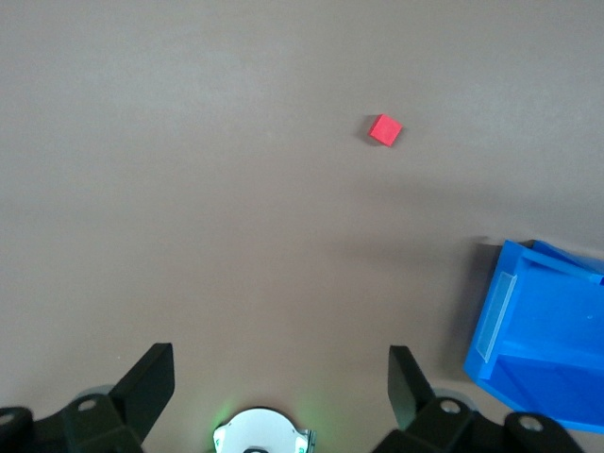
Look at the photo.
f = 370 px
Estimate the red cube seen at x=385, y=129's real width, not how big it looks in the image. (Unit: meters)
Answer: 0.040 meters
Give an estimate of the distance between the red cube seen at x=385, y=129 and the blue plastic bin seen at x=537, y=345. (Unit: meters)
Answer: 0.482 meters
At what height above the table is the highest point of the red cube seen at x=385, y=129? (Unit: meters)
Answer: 0.023 meters
